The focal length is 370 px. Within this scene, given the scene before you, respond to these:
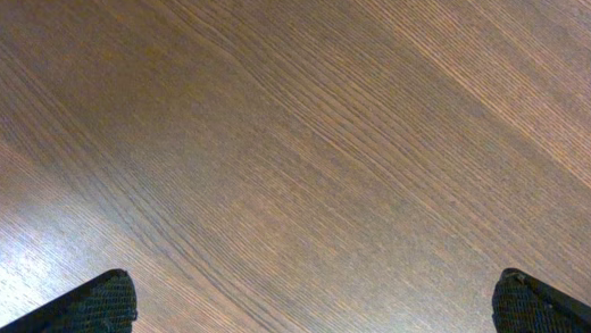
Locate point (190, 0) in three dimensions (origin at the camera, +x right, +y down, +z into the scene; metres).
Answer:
(-0.089, -0.142, 0.316)

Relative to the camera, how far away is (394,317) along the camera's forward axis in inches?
12.58

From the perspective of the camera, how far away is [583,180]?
0.298 meters

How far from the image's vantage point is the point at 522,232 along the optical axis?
305mm

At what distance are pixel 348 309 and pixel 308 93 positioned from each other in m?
0.190

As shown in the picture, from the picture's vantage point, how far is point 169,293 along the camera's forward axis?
1.100ft

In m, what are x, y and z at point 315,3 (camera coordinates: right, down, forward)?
(0.017, -0.137, 0.307)

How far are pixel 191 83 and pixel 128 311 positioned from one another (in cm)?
25.3

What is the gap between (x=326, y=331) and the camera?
12.82 inches

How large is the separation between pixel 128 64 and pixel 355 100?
0.197 metres

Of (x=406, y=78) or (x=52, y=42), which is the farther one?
(x=52, y=42)

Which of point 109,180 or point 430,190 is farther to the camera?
point 109,180

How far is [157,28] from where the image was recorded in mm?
320

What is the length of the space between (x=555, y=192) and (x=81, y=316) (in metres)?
0.347

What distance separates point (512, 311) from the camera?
0.279ft

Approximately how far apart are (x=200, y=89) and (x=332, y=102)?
11.4cm

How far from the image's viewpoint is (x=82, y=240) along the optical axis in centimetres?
33.9

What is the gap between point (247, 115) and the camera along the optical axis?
31.9 cm

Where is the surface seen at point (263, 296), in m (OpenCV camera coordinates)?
(-0.028, 0.113, 0.328)

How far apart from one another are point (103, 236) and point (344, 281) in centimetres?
21.6

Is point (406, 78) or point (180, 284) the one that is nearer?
point (406, 78)
